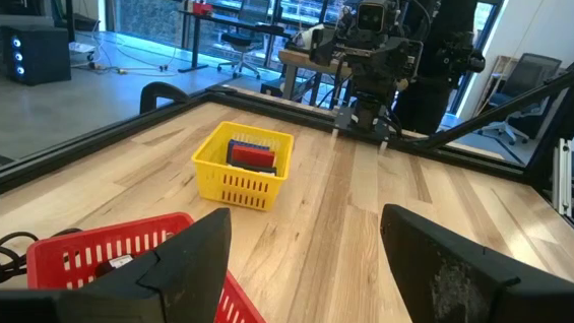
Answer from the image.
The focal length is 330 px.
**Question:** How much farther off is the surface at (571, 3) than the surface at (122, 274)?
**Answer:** 309.3 cm.

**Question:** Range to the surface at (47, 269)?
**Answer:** Maybe 21.8 cm.

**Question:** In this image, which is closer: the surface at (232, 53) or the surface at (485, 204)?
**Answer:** That's the surface at (485, 204).

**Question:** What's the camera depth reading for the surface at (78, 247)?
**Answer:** 23.2 cm.

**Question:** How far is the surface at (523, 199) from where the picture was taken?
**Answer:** Maybe 60.8 cm.

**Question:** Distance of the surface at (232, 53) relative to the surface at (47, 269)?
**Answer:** approx 446.7 cm

